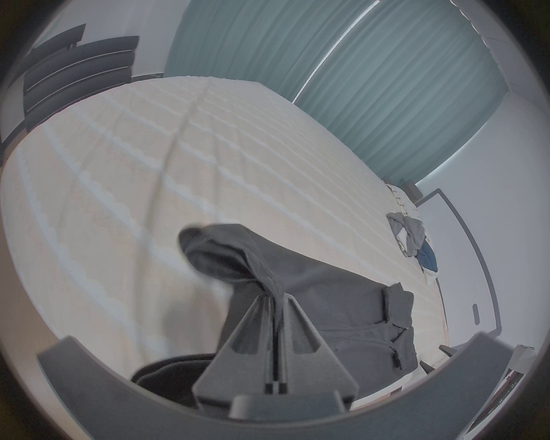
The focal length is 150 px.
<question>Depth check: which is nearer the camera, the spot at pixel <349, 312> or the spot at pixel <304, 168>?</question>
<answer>the spot at pixel <349, 312></answer>
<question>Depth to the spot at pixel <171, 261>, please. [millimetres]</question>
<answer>122 millimetres</answer>
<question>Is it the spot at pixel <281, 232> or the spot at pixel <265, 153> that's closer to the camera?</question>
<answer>the spot at pixel <281, 232></answer>
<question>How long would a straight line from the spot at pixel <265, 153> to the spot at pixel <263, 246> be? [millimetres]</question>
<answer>225 millimetres</answer>
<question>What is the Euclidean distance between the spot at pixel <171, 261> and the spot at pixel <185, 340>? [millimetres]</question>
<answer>73 millimetres</answer>
